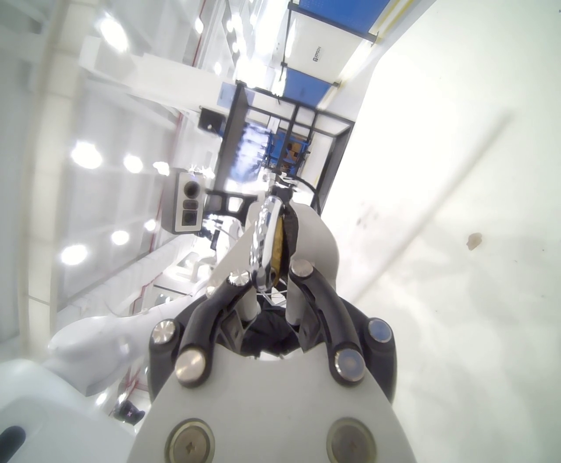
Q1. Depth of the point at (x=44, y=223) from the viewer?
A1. Approx. 9.3ft.

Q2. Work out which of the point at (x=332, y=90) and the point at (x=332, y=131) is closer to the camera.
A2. The point at (x=332, y=131).

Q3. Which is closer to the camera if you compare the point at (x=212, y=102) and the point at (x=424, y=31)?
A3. The point at (x=424, y=31).

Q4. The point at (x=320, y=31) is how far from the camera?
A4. Approx. 8.0ft.

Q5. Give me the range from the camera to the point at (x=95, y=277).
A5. Approx. 13.6ft.

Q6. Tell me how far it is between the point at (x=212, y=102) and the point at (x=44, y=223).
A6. Approx. 10.1ft.

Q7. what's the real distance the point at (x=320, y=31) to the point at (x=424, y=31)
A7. Approx. 9.6ft.

